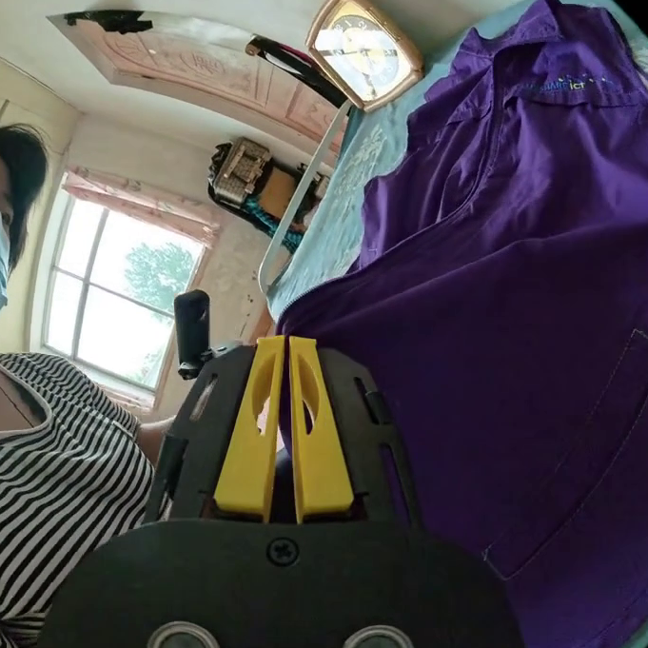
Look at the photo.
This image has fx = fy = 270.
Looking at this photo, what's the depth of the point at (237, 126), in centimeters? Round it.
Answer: 202 centimeters.
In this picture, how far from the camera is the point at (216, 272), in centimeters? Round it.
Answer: 343 centimeters.
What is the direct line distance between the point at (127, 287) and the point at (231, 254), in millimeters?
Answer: 1732 millimeters.
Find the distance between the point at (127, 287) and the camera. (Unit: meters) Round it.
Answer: 3.31 meters.
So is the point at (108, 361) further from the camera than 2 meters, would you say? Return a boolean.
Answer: True
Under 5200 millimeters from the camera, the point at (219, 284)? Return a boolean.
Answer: True
